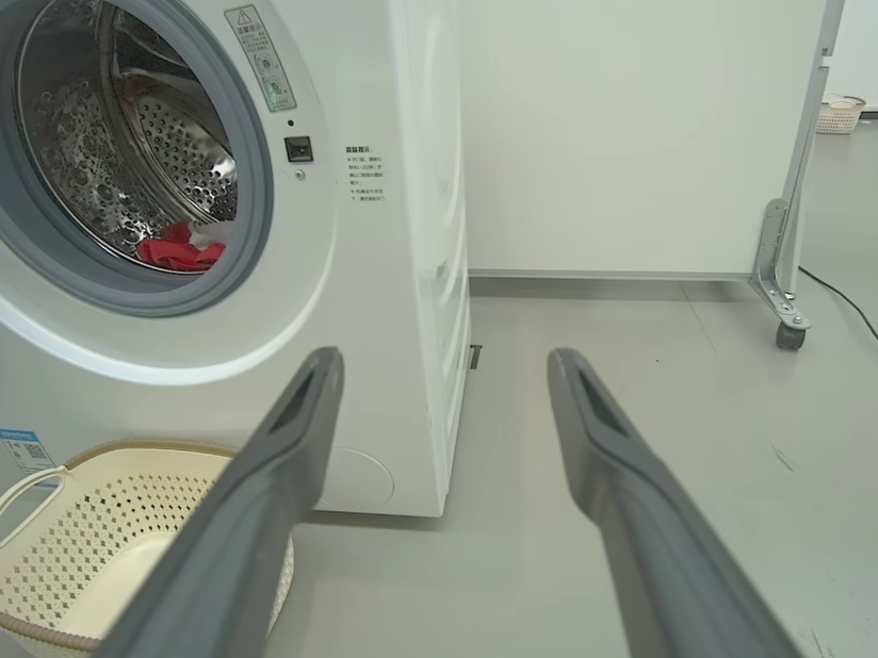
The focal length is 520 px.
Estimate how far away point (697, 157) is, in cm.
92.2
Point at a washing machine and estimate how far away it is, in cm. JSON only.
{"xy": [100, 138], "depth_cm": 78.9}
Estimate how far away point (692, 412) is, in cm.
80.1
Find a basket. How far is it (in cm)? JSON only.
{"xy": [48, 580], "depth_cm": 55.8}
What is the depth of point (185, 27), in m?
0.403
